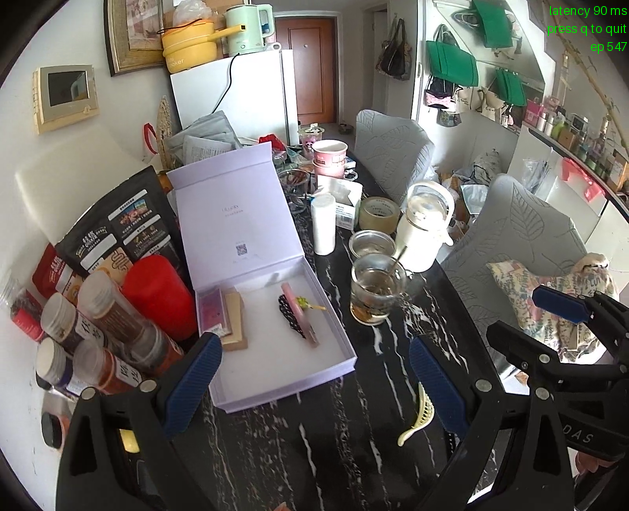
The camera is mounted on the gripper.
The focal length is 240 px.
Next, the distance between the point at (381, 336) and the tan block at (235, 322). 25.6 cm.
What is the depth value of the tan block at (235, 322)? 38.9 cm.
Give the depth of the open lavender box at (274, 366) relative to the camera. 37.4 cm.
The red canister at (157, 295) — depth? 31.3 cm.
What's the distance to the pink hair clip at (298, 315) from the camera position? 40.4 cm.
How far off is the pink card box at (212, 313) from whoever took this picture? 38.2 cm.
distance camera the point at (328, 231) 49.6 cm.
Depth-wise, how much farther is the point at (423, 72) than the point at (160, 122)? 76.9 cm.
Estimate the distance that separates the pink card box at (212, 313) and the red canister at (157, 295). 10.2 cm.
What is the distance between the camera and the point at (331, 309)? 39.3 cm.
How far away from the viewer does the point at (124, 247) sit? 33.5 cm.
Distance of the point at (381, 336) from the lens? 40.4 cm.
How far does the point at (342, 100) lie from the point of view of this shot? 307.6 cm.
